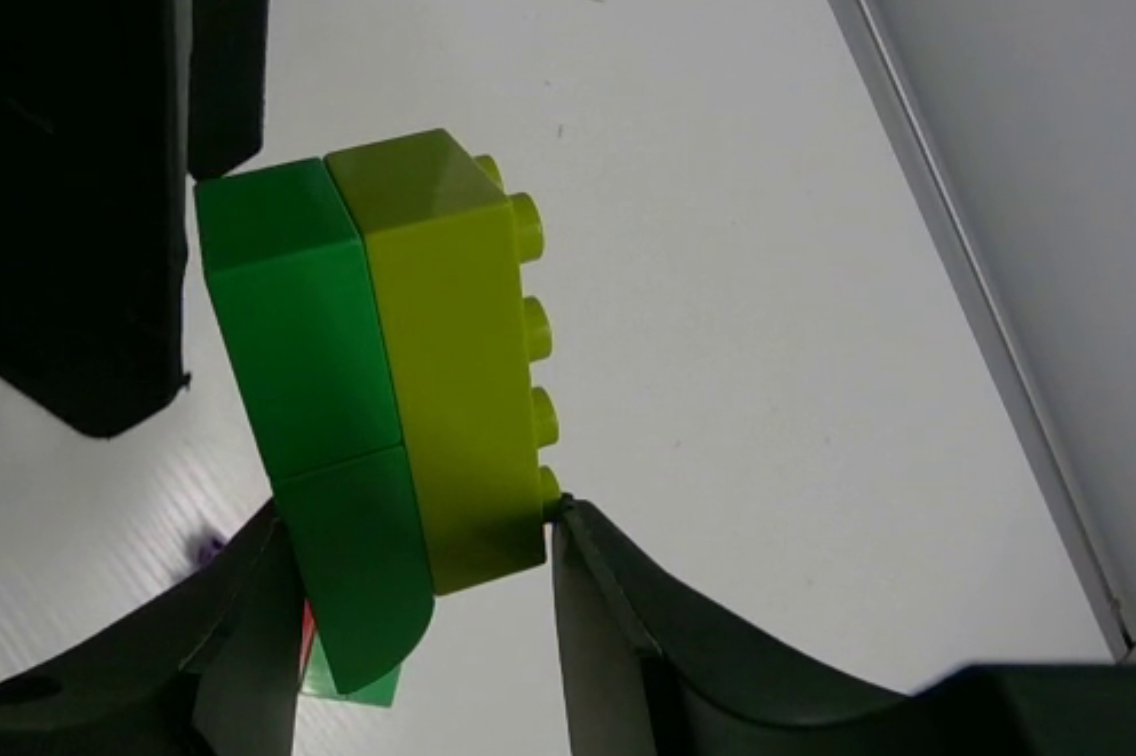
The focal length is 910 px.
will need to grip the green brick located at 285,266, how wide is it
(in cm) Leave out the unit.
1.8
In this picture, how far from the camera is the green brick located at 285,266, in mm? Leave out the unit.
106
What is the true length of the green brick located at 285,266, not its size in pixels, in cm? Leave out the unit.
4.1
